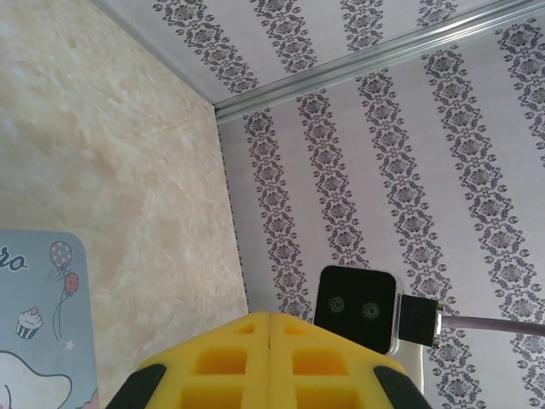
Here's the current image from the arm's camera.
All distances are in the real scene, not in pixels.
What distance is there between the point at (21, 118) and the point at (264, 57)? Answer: 48.4 cm.
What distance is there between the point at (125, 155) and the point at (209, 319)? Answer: 26.7 cm.
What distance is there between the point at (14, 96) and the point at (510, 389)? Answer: 79.9 cm.
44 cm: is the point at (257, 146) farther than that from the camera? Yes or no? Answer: Yes.
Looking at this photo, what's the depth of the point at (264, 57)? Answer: 66.5 cm.
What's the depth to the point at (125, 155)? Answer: 41.1 cm.
